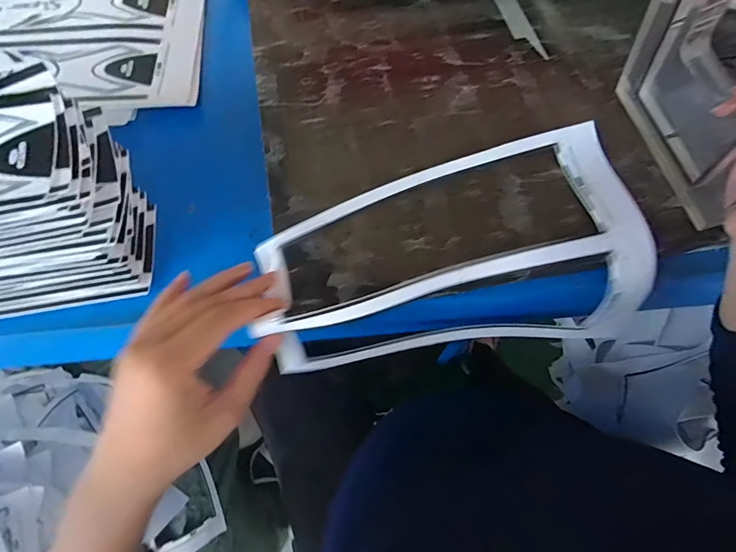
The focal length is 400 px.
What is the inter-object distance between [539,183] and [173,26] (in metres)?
0.445

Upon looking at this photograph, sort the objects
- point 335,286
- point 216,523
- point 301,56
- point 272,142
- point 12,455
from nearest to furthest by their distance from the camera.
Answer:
point 335,286 < point 272,142 < point 301,56 < point 12,455 < point 216,523

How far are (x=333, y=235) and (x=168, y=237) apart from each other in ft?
0.508

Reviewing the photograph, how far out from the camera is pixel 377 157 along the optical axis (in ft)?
1.217

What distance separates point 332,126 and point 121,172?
0.617 feet

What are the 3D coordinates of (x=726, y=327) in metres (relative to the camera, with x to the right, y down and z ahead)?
(0.291, 0.042, 0.327)

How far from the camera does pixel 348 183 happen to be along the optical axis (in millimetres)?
356

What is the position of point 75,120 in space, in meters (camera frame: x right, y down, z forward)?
(-0.225, -0.120, 0.309)

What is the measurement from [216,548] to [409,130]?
2.695 ft

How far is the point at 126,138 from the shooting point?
0.404 meters

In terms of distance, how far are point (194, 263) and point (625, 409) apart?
0.544 meters

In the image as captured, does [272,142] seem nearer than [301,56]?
Yes

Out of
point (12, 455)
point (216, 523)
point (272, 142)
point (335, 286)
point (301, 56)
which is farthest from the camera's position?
point (216, 523)

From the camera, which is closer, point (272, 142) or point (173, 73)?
point (272, 142)

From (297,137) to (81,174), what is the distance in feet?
0.579

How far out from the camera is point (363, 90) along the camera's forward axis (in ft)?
1.332

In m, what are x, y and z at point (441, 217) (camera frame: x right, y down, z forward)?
(0.063, -0.051, 0.349)

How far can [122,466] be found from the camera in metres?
0.227

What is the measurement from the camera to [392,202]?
1.151ft

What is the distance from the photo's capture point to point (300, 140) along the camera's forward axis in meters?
0.380

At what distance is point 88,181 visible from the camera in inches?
11.72

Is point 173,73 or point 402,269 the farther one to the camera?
point 173,73

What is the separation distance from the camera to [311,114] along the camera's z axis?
39.4 centimetres
